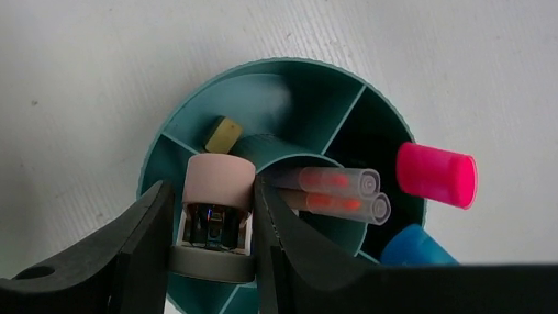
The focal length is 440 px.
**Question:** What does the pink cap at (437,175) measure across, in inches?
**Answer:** Roughly 1.0 in

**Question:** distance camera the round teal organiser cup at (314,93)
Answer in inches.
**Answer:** Roughly 10.2 in

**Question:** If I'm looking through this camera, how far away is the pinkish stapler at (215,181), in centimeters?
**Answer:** Roughly 13.1 cm

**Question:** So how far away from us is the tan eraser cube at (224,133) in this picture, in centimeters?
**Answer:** Roughly 24.6 cm

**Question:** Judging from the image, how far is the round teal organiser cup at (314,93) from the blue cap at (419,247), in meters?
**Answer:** Roughly 0.102 m

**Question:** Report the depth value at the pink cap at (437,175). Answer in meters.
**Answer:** Roughly 0.197 m

